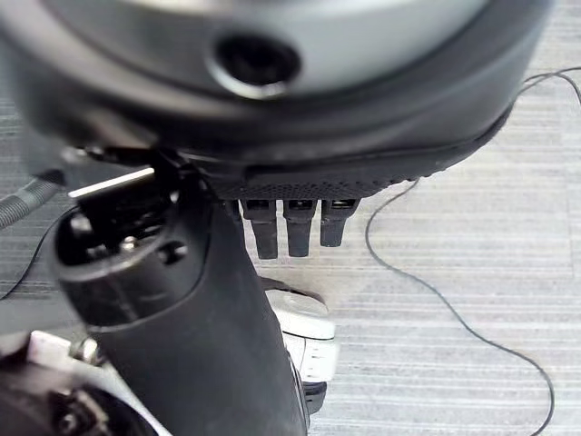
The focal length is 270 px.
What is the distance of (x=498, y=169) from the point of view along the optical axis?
579mm

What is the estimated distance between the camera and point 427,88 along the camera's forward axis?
0.203 feet

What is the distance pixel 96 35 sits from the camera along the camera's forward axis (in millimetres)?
45

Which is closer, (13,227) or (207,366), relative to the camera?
(207,366)

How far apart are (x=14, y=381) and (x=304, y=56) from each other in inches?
5.24

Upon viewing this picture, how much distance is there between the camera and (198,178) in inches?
2.69

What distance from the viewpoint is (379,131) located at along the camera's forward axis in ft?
0.233

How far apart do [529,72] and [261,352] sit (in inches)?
31.80

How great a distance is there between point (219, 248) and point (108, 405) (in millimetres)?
87

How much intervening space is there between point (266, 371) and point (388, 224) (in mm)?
572

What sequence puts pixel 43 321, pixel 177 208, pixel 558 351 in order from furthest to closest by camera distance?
1. pixel 558 351
2. pixel 43 321
3. pixel 177 208

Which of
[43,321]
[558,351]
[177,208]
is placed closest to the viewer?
[177,208]

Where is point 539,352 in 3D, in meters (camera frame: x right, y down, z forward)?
(0.520, 0.259, 0.561)

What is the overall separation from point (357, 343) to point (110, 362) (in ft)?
2.062

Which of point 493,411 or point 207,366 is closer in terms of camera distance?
point 207,366

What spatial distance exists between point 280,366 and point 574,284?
0.753m

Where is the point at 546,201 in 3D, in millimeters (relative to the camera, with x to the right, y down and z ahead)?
(537, -57, 565)

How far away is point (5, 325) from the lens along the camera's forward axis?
0.104m

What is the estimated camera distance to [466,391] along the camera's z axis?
0.580 meters

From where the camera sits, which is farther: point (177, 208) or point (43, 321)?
point (43, 321)

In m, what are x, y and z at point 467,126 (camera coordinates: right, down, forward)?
(0.047, -0.027, 0.073)

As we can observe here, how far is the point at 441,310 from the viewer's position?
58.9cm

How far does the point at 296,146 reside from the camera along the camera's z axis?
0.068m
